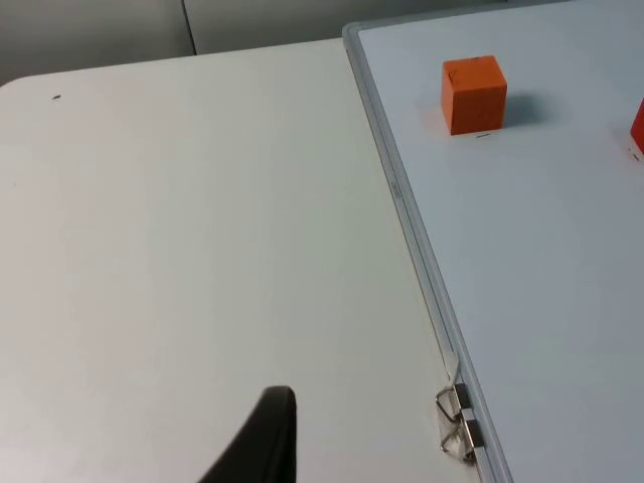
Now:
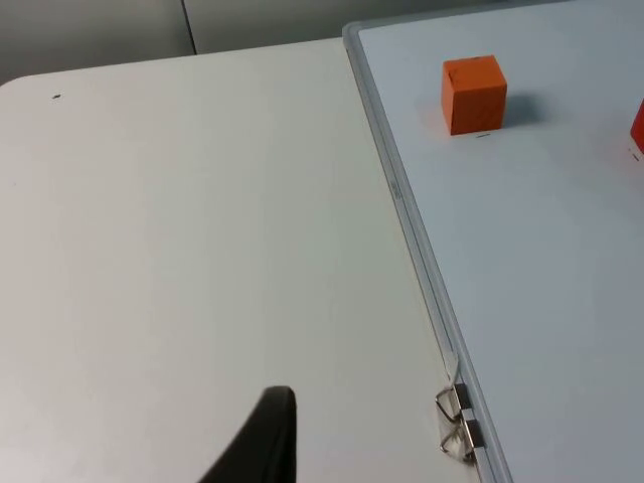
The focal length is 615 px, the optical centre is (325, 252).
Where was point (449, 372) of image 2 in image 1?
[449, 372]
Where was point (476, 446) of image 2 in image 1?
[476, 446]
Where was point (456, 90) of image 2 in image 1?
[456, 90]
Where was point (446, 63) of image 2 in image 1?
[446, 64]
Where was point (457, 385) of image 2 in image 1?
[457, 385]
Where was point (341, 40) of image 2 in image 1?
[341, 41]
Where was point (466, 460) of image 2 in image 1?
[466, 460]
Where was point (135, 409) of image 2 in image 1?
[135, 409]
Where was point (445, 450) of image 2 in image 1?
[445, 450]
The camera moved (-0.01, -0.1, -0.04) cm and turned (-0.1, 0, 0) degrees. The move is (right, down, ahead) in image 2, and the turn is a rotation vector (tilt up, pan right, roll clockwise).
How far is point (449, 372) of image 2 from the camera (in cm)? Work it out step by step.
In image 1: (449, 372)
Lens distortion: small
Corrected for the turn = (449, 372) rotated by (0.1, 0, 0) degrees = (449, 371)
Disparity in y = 371 - 372 = -1 px, too small to triangulate
Depth ≈ 43.6 cm
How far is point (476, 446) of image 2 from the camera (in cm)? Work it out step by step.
In image 1: (476, 446)
Lens distortion: small
Corrected for the turn = (476, 446) rotated by (0.1, 0, 0) degrees = (476, 445)
Disparity in y = 445 - 446 = -1 px, too small to triangulate
Depth ≈ 39.9 cm
